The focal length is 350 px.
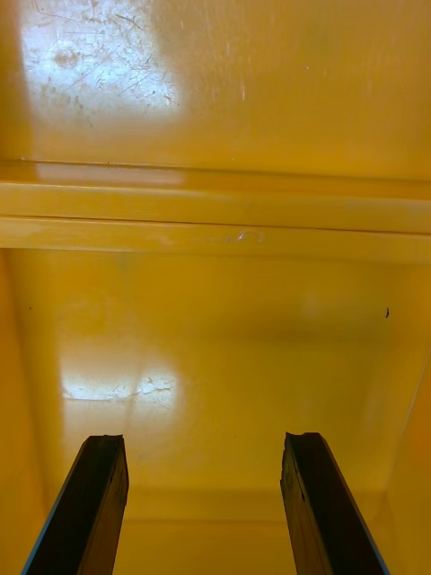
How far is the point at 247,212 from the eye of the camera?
15.8cm

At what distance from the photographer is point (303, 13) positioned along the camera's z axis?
18.6 centimetres

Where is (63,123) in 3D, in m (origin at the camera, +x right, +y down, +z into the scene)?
(-0.083, -0.090, 0.202)

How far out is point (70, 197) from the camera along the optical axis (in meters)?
0.156

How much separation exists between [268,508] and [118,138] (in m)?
0.324

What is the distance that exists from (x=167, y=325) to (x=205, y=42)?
173 millimetres

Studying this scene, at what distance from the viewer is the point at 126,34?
188 mm

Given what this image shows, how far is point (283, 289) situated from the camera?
24.0cm

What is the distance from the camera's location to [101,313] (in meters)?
0.244

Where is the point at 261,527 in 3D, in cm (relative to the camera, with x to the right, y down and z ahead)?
(5.0, 22.6, 31.7)

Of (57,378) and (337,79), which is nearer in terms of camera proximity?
(337,79)

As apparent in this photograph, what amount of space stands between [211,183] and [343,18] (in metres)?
0.117

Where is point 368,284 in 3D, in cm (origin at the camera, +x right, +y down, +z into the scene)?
(11.0, 0.4, 24.0)

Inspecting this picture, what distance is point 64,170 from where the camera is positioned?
0.199 m

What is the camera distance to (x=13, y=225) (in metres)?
0.160

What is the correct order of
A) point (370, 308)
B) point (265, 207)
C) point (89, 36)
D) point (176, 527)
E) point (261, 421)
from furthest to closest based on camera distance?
point (176, 527) > point (261, 421) > point (370, 308) > point (89, 36) > point (265, 207)

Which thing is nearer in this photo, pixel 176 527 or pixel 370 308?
pixel 370 308

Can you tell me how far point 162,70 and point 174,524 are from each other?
1.171ft

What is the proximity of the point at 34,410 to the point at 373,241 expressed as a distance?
10.48 inches

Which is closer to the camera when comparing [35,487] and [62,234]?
[62,234]

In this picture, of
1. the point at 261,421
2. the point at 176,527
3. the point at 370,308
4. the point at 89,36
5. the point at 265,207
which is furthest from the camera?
the point at 176,527

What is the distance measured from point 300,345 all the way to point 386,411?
9.7cm

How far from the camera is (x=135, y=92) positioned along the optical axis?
198 mm
